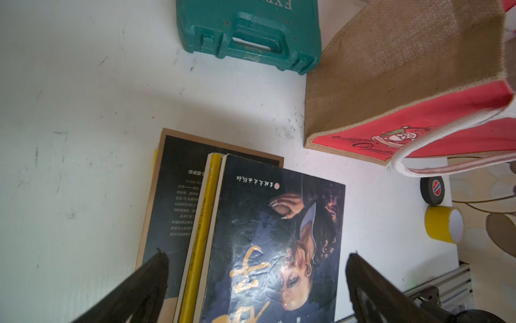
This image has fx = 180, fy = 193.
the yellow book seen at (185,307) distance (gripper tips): 0.104 m.
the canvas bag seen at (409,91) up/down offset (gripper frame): 0.061 m up.
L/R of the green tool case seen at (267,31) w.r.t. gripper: Right.
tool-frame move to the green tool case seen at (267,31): 0.018 m right; 0.132 m up; 0.295 m forward.
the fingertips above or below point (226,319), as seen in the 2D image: Above.
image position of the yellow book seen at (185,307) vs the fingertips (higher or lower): Lower.
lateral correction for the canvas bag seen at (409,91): Right.
